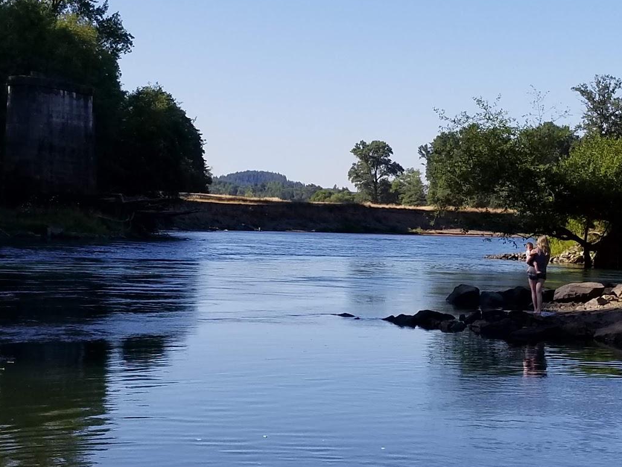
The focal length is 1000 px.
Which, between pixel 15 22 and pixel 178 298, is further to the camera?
pixel 15 22

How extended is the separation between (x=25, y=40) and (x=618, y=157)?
40.0 m

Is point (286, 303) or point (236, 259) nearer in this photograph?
point (286, 303)

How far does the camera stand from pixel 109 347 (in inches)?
630

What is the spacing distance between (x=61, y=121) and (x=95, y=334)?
51652 millimetres

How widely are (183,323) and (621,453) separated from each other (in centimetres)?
1193

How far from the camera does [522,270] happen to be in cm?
4781

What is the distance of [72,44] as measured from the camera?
2792 inches

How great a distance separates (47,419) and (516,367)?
747 centimetres

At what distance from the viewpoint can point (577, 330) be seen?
1921 cm

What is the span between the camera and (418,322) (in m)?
20.9

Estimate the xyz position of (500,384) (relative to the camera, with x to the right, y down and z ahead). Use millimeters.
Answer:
(2507, 1991, 13264)

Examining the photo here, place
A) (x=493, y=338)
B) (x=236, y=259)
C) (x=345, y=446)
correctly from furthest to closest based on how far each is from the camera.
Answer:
1. (x=236, y=259)
2. (x=493, y=338)
3. (x=345, y=446)

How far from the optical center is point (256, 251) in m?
60.9

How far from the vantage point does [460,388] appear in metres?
12.7

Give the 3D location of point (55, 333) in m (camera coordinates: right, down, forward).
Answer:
(-4.43, 1.74, 17.50)

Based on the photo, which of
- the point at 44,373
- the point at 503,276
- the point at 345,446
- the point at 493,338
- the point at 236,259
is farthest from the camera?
the point at 236,259

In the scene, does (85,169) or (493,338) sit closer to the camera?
(493,338)

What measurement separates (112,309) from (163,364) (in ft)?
28.0

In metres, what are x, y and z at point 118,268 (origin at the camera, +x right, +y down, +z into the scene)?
(-7.28, 1.33, 38.06)

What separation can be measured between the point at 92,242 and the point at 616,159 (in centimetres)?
3035

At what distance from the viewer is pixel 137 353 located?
50.4 feet

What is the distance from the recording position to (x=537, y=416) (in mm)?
10968
